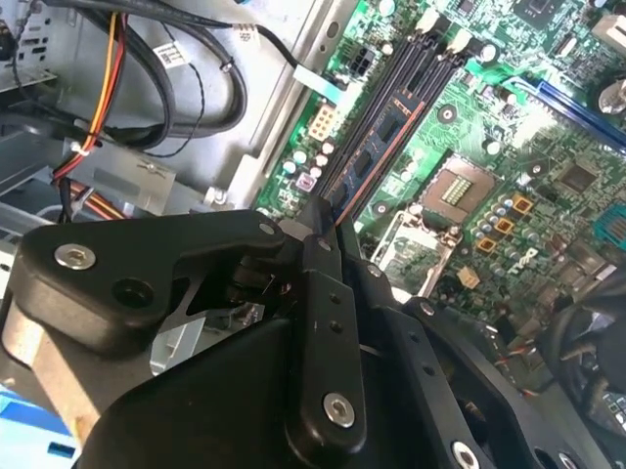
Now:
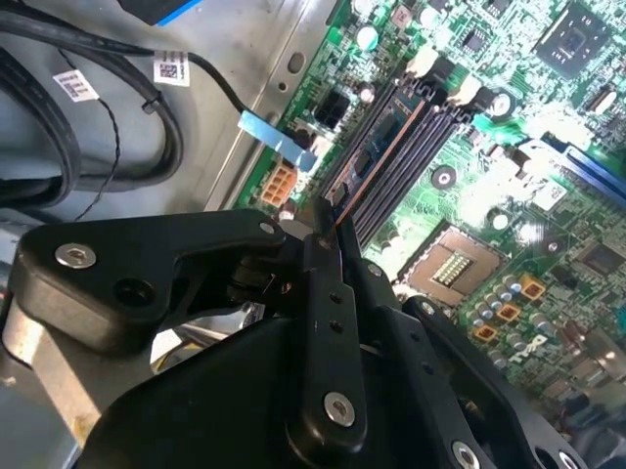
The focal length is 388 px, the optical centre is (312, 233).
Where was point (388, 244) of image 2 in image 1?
[406, 170]
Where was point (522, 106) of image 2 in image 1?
[505, 53]
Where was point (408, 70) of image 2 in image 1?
[417, 28]
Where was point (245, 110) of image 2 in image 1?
[298, 65]
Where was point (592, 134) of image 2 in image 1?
[560, 73]
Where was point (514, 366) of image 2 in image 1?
[512, 278]
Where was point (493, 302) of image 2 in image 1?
[491, 217]
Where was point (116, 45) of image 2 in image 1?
[205, 20]
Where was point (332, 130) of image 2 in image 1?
[361, 79]
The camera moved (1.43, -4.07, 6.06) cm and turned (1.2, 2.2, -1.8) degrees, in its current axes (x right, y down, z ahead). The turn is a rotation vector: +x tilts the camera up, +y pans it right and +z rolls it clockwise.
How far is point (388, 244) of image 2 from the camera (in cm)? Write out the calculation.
Same point in image 1: (406, 170)
Lens distortion: small
With the camera's turn undone = (406, 170) rotated by (-1.2, -2.2, 1.8) degrees = (392, 182)
Shift in y = 182 - 244 = -62 px
Pixels from centre = 182 - 233 = -51 px
Depth = (focal length × move down - pixels from centre × move ahead) / shift = (388 × (-4.07) - (-51) × 6.06) / (-62) = (-1579.16 - (-309.06)) / (-62) = -1270.1 / (-62) = 20.5 cm
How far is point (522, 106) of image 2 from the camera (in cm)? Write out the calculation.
Same point in image 1: (505, 53)
Lens distortion: small
With the camera's turn undone = (505, 53) rotated by (-1.2, -2.2, 1.8) degrees = (490, 72)
Shift in y = 72 - 106 = -34 px
Pixels from centre = 72 - 233 = -161 px
Depth = (focal length × move down - pixels from centre × move ahead) / shift = (388 × (-4.07) - (-161) × 6.06) / (-34) = (-1579.16 - (-975.66)) / (-34) = -603.5 / (-34) = 17.8 cm
